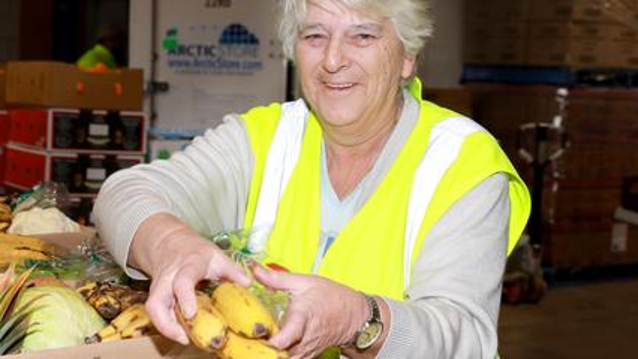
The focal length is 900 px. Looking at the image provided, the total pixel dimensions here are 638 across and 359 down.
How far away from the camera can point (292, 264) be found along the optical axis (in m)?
1.68

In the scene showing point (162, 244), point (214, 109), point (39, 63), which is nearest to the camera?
point (162, 244)

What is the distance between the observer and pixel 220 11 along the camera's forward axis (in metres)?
6.56

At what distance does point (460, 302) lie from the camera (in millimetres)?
1370

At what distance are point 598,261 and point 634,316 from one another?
903 millimetres

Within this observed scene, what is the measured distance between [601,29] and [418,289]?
588 centimetres

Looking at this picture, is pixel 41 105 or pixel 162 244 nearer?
pixel 162 244

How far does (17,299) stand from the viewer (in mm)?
1471

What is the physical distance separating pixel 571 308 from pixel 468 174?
5224mm

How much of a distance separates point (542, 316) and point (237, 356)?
5.38 m

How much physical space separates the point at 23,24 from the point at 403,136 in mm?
8545

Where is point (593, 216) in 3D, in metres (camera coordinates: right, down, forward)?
(2.14, 0.29, 7.12)

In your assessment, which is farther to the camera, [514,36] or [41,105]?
[514,36]

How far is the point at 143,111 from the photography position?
20.0 ft

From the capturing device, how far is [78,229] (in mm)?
2530

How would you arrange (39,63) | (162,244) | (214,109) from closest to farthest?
(162,244) → (39,63) → (214,109)

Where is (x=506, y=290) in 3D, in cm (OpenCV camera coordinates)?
(129, 77, 624)

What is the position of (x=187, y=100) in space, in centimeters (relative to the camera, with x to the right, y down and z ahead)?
(-98, -59, 671)

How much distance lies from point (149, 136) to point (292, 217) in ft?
16.6

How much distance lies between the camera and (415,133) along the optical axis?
5.49 feet

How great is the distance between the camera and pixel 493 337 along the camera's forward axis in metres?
1.40

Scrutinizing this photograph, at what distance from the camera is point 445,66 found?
7717 millimetres
